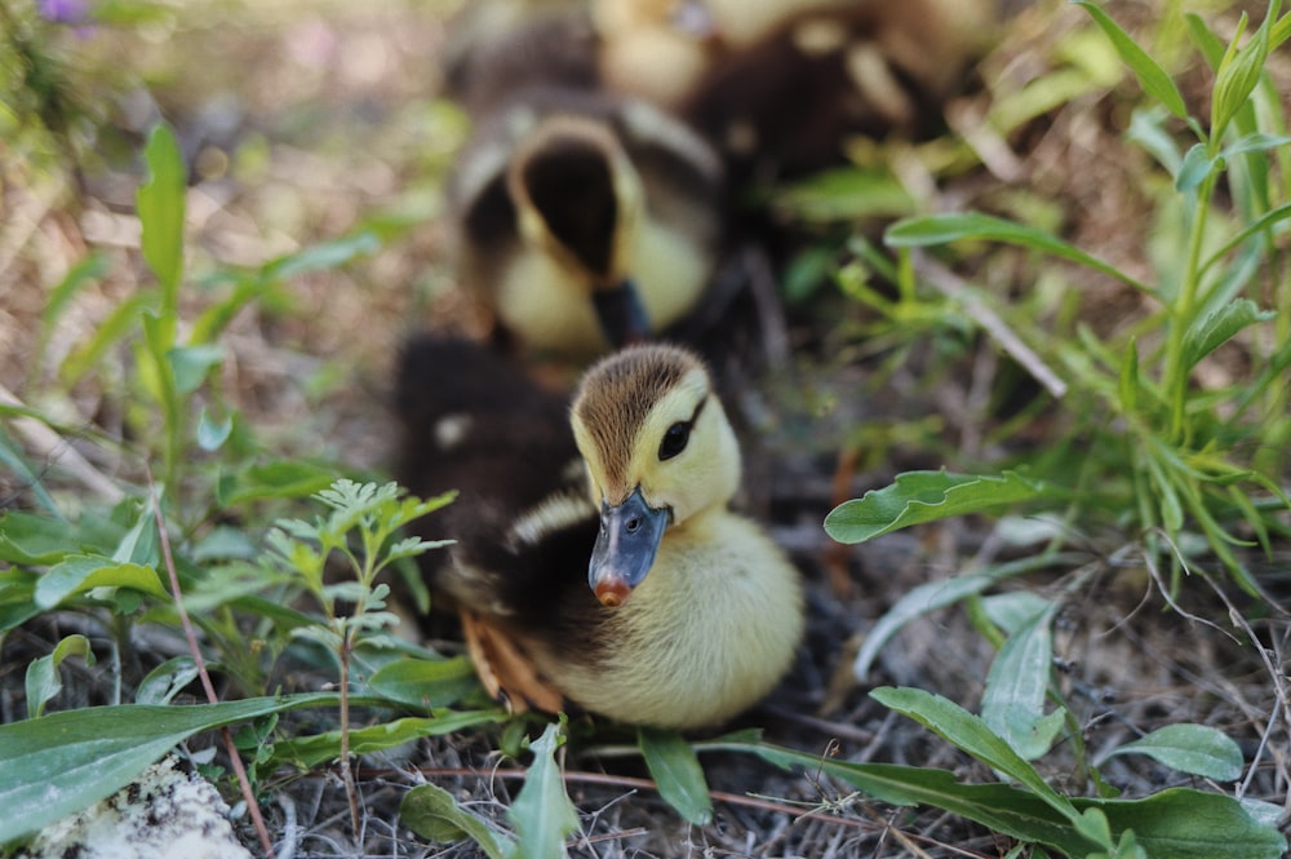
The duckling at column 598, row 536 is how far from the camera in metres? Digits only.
0.229
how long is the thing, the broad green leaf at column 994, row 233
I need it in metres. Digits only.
0.045
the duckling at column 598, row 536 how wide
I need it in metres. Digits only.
0.055
